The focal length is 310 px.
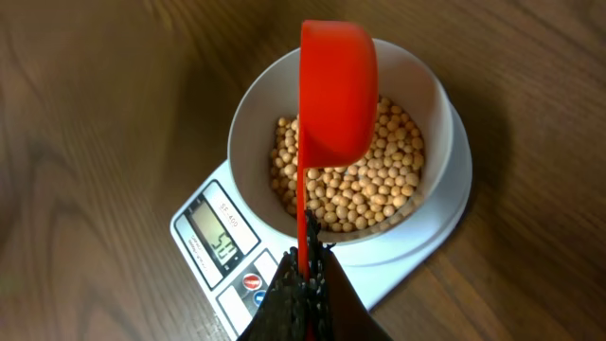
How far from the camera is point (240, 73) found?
307 millimetres

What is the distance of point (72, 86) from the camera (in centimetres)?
38.5

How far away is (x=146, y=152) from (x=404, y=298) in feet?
0.891

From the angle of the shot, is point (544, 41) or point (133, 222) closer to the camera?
point (544, 41)

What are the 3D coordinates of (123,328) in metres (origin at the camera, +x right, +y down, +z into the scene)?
(-0.149, 0.135, 0.257)

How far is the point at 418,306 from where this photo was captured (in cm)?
19.8

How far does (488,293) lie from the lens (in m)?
0.189

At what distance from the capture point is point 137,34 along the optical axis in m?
0.378

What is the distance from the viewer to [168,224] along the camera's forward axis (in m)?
0.277

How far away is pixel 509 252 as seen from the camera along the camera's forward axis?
19.2cm

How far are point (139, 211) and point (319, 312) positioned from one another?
10.80 inches

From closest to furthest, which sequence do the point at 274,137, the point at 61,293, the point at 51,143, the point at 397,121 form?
the point at 397,121 < the point at 274,137 < the point at 61,293 < the point at 51,143

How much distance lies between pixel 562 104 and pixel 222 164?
0.252 m

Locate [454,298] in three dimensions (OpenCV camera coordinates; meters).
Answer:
(0.098, 0.082, 0.193)

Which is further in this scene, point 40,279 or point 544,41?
point 40,279

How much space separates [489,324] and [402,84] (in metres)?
0.153

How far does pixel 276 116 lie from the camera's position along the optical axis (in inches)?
8.11

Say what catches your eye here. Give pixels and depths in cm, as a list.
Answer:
- red scoop (335, 90): 11.6 cm
